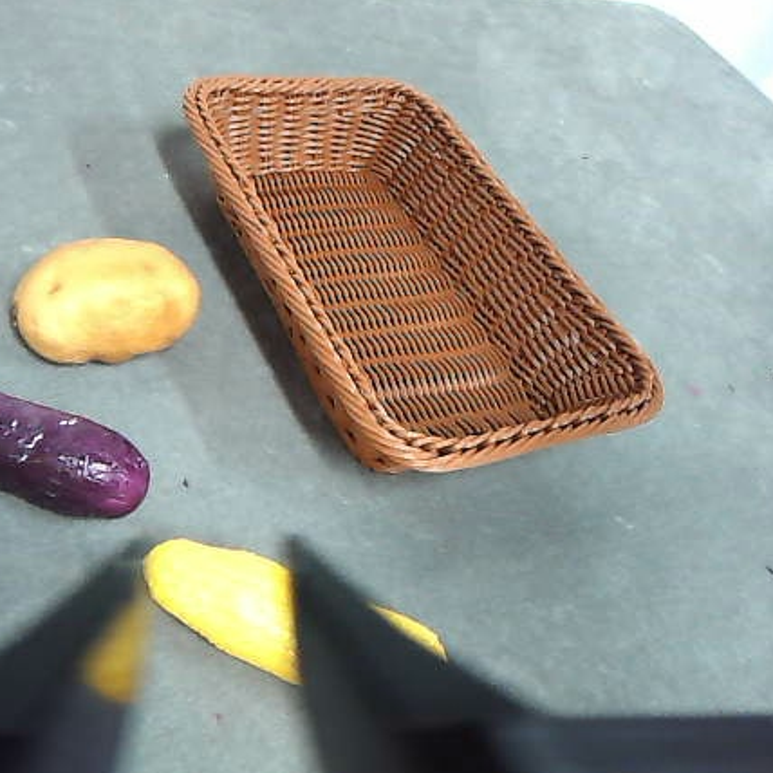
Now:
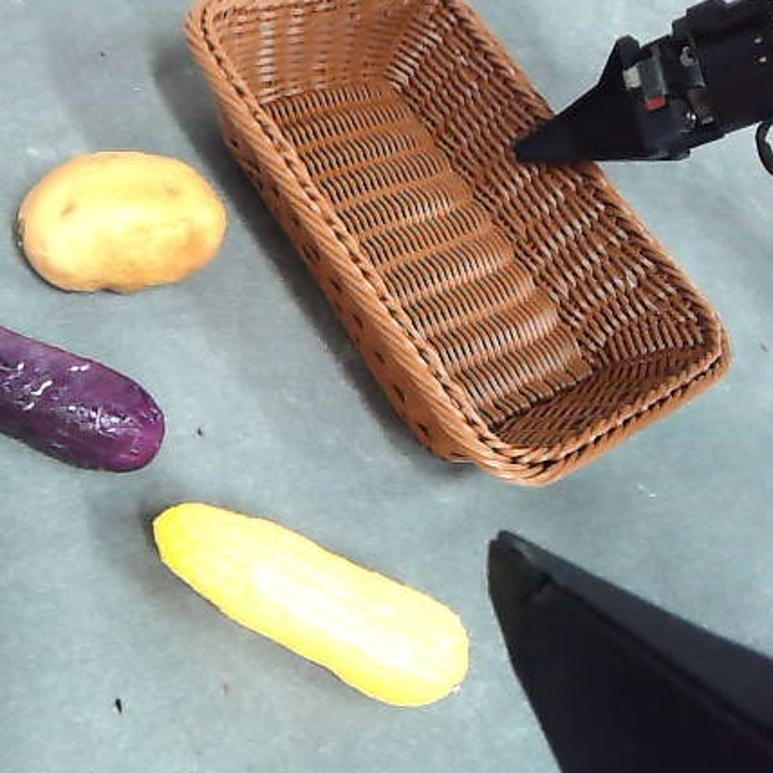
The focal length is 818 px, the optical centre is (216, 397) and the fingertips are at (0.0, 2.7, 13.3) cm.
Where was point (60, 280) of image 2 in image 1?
[52, 353]
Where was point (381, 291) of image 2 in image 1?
[327, 327]
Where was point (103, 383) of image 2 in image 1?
[90, 435]
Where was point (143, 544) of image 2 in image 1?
[135, 585]
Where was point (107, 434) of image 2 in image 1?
[95, 480]
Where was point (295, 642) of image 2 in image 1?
[280, 667]
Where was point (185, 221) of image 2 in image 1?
[160, 293]
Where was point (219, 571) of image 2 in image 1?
[204, 600]
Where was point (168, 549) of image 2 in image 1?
[156, 584]
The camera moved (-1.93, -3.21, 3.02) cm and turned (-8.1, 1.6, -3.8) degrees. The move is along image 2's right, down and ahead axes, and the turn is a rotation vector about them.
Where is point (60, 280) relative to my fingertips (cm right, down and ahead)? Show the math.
Same point in image 1: (52, 353)
Lens distortion: small
Corrected for the turn = (52, 353) rotated by (8.1, -1.6, 3.8) degrees = (32, 223)
Shift in y = 223 - 280 = -57 px
Pixels from centre = 223 - 397 = -174 px
Depth = (focal length * move down - pixels from centre * move ahead) / shift = (818 * (-3.21) - (-174) * 3.02) / (-57) = (-2625.78 - (-525.48)) / (-57) = -2100.3 / (-57) = 36.8 cm
Right of the camera = (x - centre x) * depth / focal length = (60 - 216) * 36.8 / 818 = -7.0 cm
Down from the camera = (y - centre y) * depth / focal length = (280 - 397) * 36.8 / 818 = -5.3 cm
From the fingertips = (right, down, depth) - fingertips = (-7.0, -5.3, 36.8) - (0.0, 2.7, 13.3) = (-7.0, -8.0, 23.5) cm
Would the fingertips close on that exact spot? no
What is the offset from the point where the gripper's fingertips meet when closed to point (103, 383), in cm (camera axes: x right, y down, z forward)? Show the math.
Same point in image 1: (90, 435)
Lens distortion: small
Corrected for the turn = (90, 435) rotated by (8.1, -1.6, 3.8) degrees = (68, 310)
Shift in y = 310 - 383 = -73 px
Pixels from centre = 310 - 397 = -87 px
Depth = (focal length * move down - pixels from centre * move ahead) / shift = (818 * (-3.21) - (-87) * 3.02) / (-73) = (-2625.78 - (-262.74)) / (-73) = -2363.04 / (-73) = 32.4 cm
Right of the camera = (x - centre x) * depth / focal length = (103 - 216) * 32.4 / 818 = -4.5 cm
Down from the camera = (y - centre y) * depth / focal length = (383 - 397) * 32.4 / 818 = -0.6 cm
From the fingertips = (right, down, depth) - fingertips = (-4.5, -0.6, 32.4) - (0.0, 2.7, 13.3) = (-4.5, -3.3, 19.1) cm
Would the fingertips close on that exact spot? no
